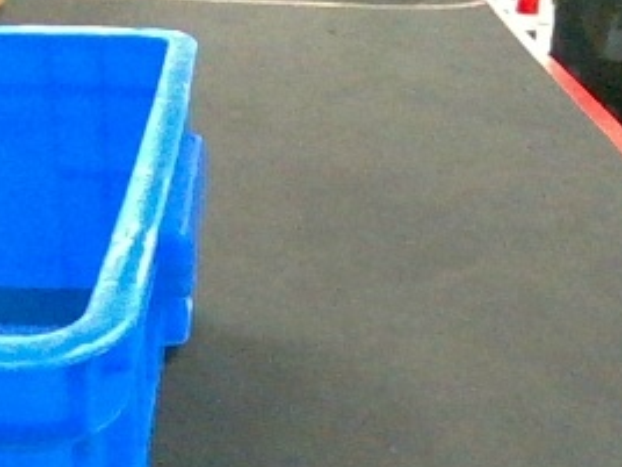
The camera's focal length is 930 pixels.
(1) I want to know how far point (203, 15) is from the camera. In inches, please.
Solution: Estimated at 54.1 inches.
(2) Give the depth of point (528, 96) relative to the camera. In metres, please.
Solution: That's 1.091 metres.
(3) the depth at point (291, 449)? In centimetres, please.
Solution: I'd say 46.8 centimetres.
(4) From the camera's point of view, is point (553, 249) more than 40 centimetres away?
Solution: Yes
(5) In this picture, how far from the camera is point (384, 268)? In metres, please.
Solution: Estimated at 0.677 metres.
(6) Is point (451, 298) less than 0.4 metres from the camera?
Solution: No
